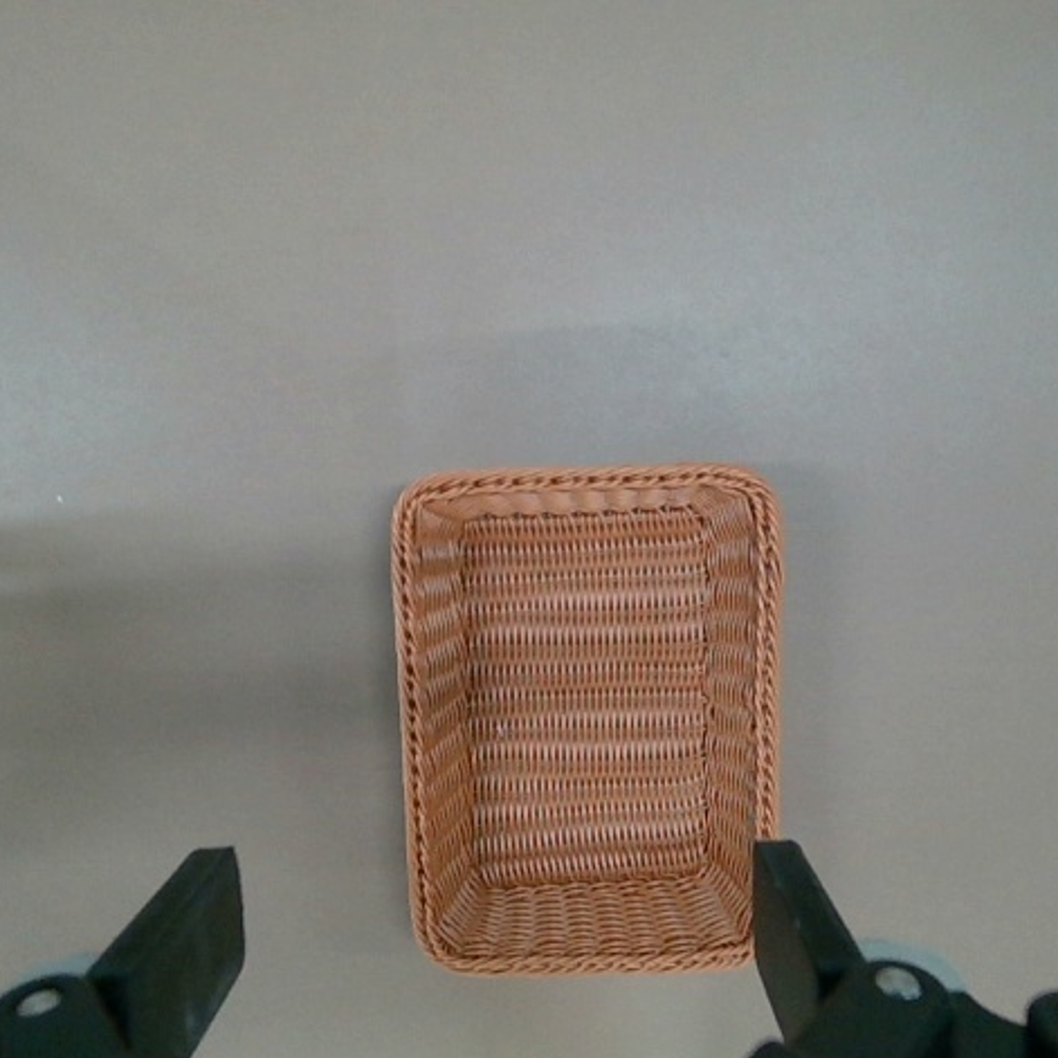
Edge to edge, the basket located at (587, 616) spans 240 mm.
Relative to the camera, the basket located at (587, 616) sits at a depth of 600 mm.
